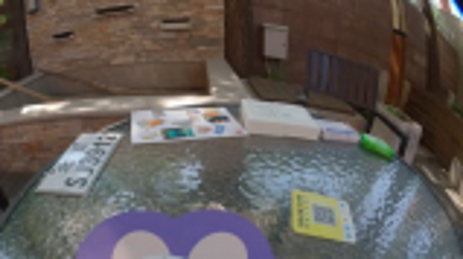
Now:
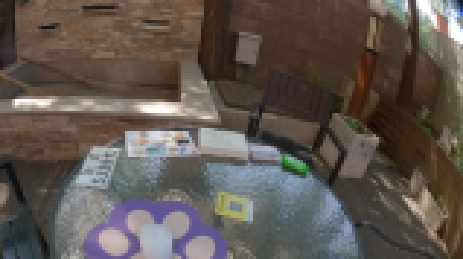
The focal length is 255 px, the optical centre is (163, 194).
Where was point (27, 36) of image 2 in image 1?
[41, 46]
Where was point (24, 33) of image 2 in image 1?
[38, 43]
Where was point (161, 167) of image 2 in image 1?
[187, 156]
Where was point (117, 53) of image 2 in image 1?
[138, 57]
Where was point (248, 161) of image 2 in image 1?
[318, 142]
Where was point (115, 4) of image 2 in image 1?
[129, 4]
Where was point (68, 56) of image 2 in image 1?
[86, 64]
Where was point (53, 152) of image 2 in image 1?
hidden
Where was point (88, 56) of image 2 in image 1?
[108, 62]
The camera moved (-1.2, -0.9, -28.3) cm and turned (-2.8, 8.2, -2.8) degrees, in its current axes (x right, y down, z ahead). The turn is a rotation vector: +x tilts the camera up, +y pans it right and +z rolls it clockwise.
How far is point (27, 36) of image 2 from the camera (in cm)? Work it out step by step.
Same point in image 1: (41, 46)
Lens distortion: too large to triangulate
Depth by eye ≈ 265.2 cm
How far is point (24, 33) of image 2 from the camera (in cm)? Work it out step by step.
Same point in image 1: (38, 43)
Lens distortion: too large to triangulate
Depth by eye ≈ 261.3 cm
